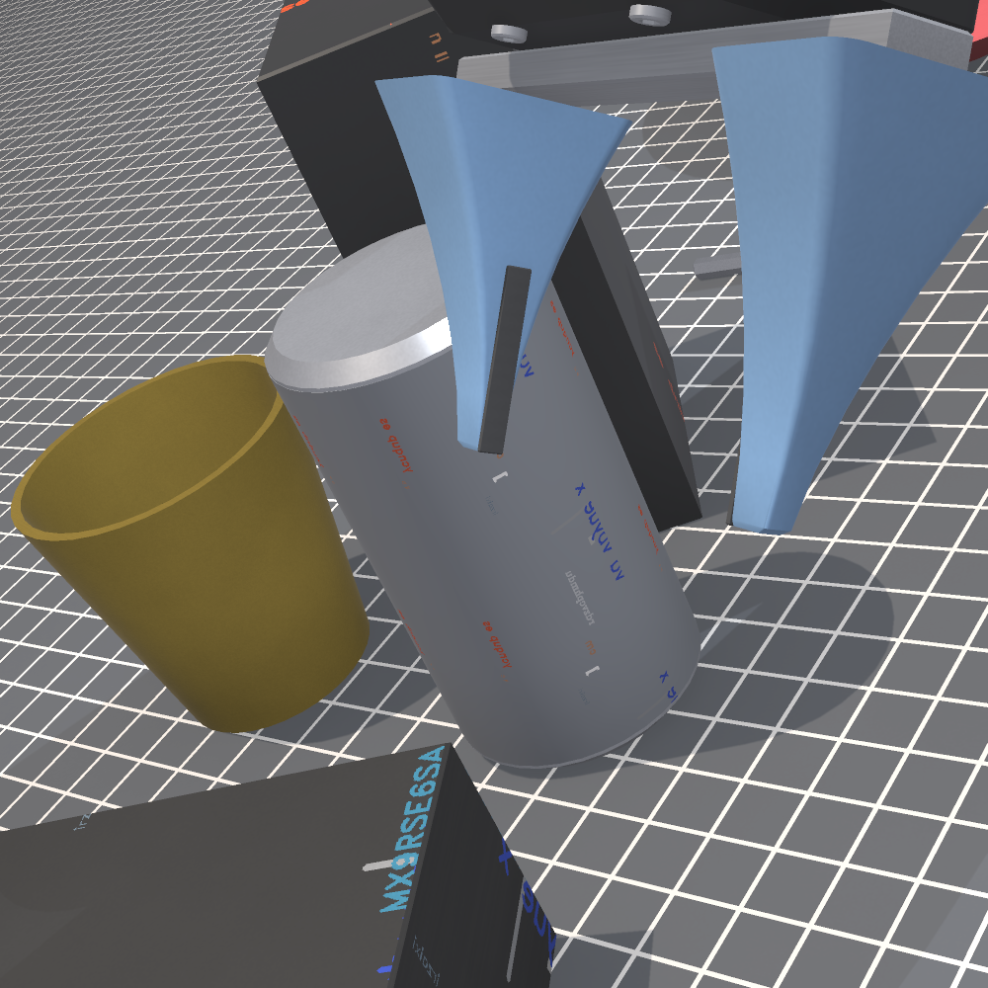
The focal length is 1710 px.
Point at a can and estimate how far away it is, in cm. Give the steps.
Pixel: (483, 538)
Edge pixels: (366, 247), (632, 740)
Size in pixels = sqrt((632 - 366)**2 + (740 - 247)**2) = 560 px
True size ~ 13.3 cm
Depth = focal length * true size / size in pixels = 1710 * 13.3 / 560 = 40.6 cm
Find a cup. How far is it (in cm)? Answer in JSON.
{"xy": [210, 555], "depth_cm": 44.1}
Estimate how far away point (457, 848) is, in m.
0.334
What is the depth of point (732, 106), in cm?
19.3
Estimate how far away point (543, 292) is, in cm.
26.3
